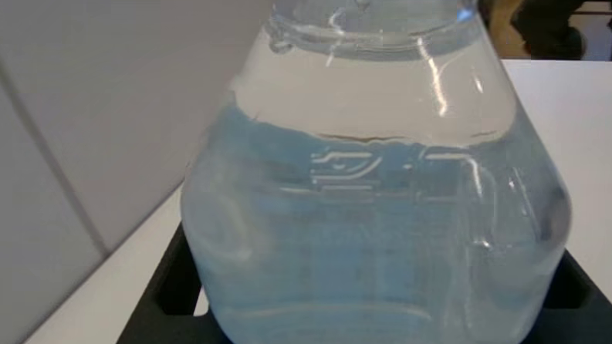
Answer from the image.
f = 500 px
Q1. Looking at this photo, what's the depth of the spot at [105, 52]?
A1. 38.8 centimeters

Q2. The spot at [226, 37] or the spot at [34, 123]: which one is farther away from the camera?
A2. the spot at [226, 37]

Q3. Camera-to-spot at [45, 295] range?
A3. 36.7 centimeters

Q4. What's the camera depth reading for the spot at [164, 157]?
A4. 45.8 centimeters

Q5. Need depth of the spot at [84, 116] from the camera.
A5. 37.8 centimeters

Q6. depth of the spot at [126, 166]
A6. 42.1 centimeters

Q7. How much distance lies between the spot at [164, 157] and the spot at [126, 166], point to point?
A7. 4.4 centimeters

